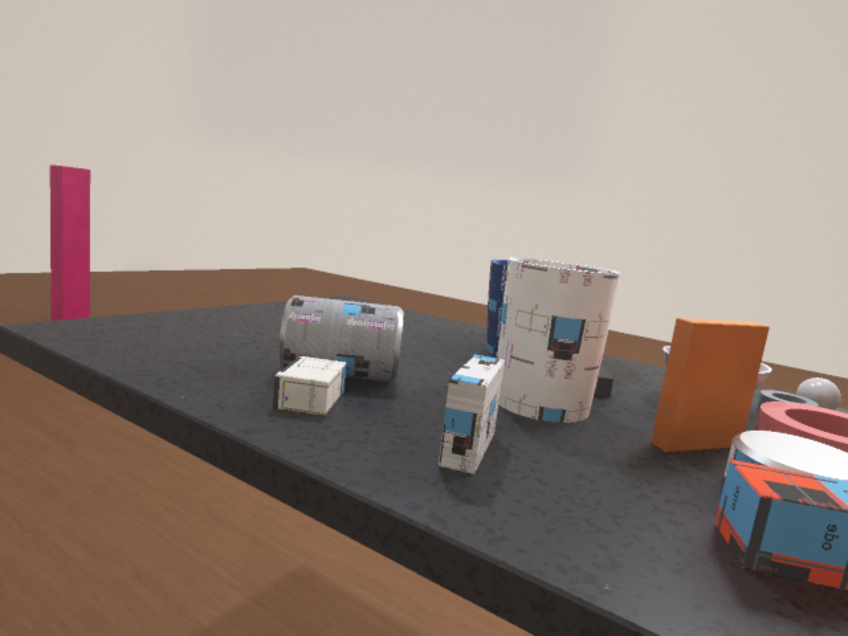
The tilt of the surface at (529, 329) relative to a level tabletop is 88 degrees.
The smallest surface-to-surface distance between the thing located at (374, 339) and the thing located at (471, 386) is 9.4 centimeters.
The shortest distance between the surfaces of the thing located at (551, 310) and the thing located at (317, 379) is 14.1 centimeters.
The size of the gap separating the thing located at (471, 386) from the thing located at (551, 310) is 5.9 centimeters.
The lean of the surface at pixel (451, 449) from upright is 0 degrees.
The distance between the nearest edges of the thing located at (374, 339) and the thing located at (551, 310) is 9.2 centimeters.
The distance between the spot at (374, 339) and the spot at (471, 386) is 16.7 centimeters.
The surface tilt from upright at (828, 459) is 90 degrees.
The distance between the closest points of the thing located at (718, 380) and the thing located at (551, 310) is 5.6 centimeters.
